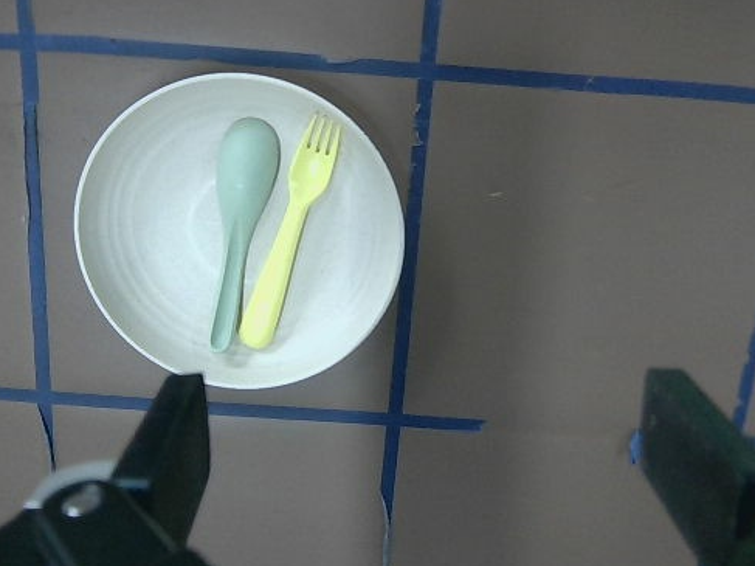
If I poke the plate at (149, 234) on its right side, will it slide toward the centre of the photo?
No
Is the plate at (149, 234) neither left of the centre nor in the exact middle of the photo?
No
